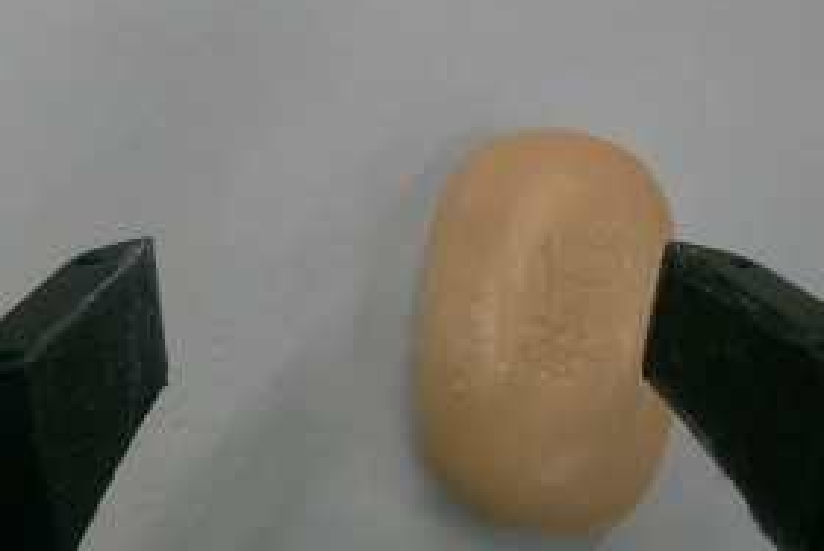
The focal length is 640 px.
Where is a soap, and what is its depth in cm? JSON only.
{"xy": [542, 331], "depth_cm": 13.2}
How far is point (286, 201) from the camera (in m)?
0.168
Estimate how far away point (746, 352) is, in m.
0.082
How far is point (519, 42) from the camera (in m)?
0.177
